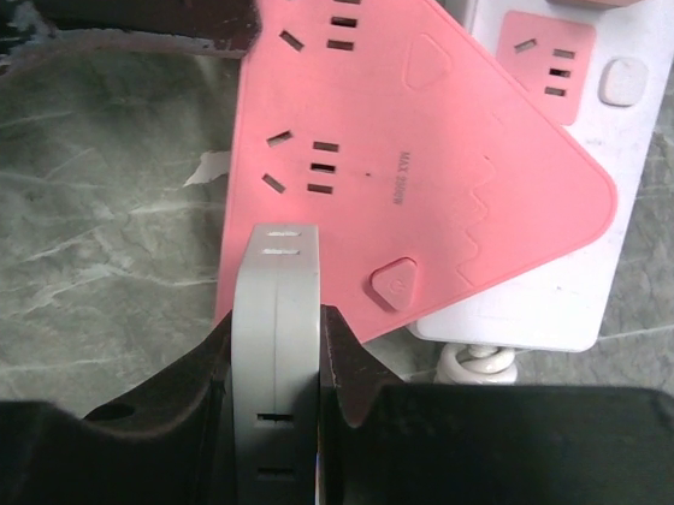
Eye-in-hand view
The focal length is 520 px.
Q1. how far apart pixel (259, 404) and pixel (71, 75)
Options: 0.126 metres | 0.064 metres
A1. 0.126 metres

Q2. how far apart pixel (281, 211) and pixel (178, 343)
Options: 0.073 metres | 0.041 metres
A2. 0.073 metres

Q3. how far apart pixel (601, 144) and pixel (348, 162)
Options: 0.100 metres | 0.214 metres
A3. 0.100 metres

Q4. What depth would a depth sensor at the camera report for pixel (281, 211)?
Options: 0.241 metres | 0.159 metres | 0.366 metres
A4. 0.159 metres

Q5. Tell me which of pixel (71, 75) and pixel (259, 404) sits nearer to the lens.
Options: pixel (71, 75) | pixel (259, 404)
A5. pixel (259, 404)

Q6. Depth to pixel (348, 162), please.
Options: 0.155 metres | 0.072 metres
A6. 0.155 metres

Q7. Between pixel (57, 46) and pixel (178, 343), how much farther out is the latter?
Options: 0.116 metres | 0.031 metres | 0.060 metres | 0.223 metres
A7. 0.116 metres

